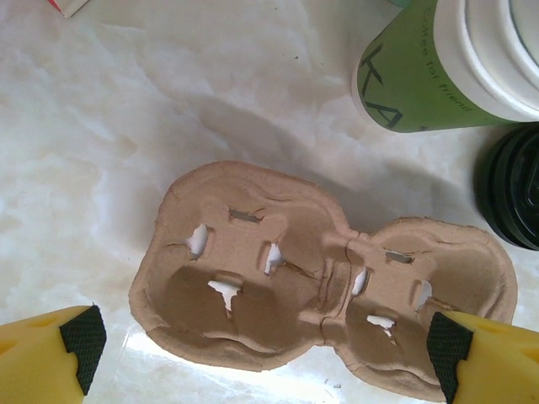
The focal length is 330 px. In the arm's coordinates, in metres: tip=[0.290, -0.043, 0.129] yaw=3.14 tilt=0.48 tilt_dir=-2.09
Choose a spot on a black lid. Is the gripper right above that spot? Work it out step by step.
Black lid: pixel (508, 174)
Spot straight below the gripper: (220, 252)
Offset right in the picture ≈ 0.182 m
Offset up in the picture ≈ 0.050 m
Picture right, in the arm's axes = (cos(yaw), sin(yaw)) = (cos(3.14), sin(3.14)) = (-1.000, 0.002)
Picture up, in the arm's axes = (-sin(yaw), cos(yaw)) = (-0.002, -1.000)
Move = offset right * picture right + offset up * picture up = 0.182 * (-1.000, 0.002) + 0.050 * (-0.002, -1.000) = (-0.182, -0.050) m
New position = tip + move = (0.290, -0.043) + (-0.182, -0.050) = (0.108, -0.093) m
Length of the move = sqrt((-0.182)^2 + (-0.050)^2) = 0.189 m
Lined up (within 0.02 m)? 0.189 >= 0.02, so no
